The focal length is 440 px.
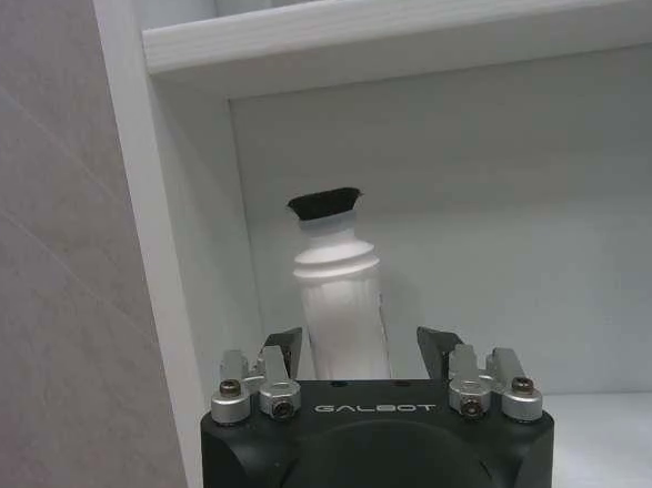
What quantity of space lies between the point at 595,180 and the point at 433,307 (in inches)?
4.62

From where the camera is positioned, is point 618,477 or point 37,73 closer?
point 618,477

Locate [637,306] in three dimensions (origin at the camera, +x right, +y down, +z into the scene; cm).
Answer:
(18.3, 3.7, 25.1)

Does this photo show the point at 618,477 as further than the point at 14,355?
No

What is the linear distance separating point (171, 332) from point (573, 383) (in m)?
0.24

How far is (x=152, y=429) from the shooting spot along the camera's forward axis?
1.051ft

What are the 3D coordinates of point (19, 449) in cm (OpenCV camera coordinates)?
(-23.9, 16.1, 34.6)

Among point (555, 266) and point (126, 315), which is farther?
point (126, 315)

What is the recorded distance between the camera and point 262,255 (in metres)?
0.28

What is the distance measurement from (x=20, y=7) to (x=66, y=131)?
78 millimetres

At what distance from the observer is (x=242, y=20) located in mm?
176

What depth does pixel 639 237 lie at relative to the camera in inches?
9.56

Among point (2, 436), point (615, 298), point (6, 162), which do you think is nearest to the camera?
point (615, 298)

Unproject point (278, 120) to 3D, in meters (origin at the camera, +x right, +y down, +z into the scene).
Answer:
(-0.028, -0.073, 0.258)

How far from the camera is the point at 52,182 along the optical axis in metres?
0.29

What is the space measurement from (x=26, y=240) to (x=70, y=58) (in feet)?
0.42

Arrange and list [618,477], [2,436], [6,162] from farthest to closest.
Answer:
1. [2,436]
2. [6,162]
3. [618,477]

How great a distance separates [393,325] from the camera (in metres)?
0.27

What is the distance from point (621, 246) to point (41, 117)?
367 millimetres

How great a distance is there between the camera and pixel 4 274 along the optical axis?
317 millimetres

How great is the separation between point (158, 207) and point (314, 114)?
114mm

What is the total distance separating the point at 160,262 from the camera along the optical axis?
0.18 metres

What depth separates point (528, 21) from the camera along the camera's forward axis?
0.554 feet
